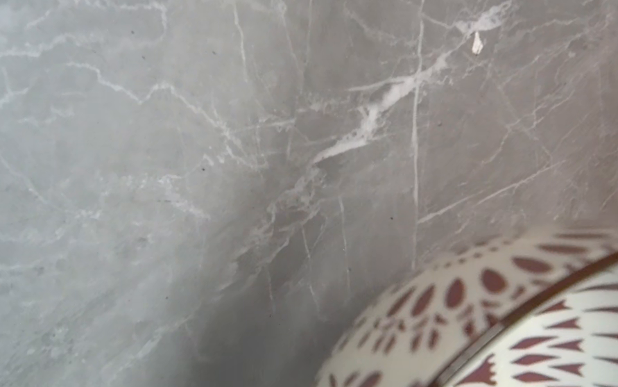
the grey table at (x=5, y=165) vs the spot at (x=198, y=249) farther = The spot at (x=198, y=249).
the spot at (x=202, y=99) distance to camera = 6 inches.
the spot at (x=416, y=166) distance to camera = 7 inches.
the spot at (x=23, y=211) camera range = 5 inches.
the spot at (x=230, y=224) z-depth = 6 inches.
distance camera to the spot at (x=15, y=336) = 5 inches.
the spot at (x=406, y=127) depth value = 7 inches.
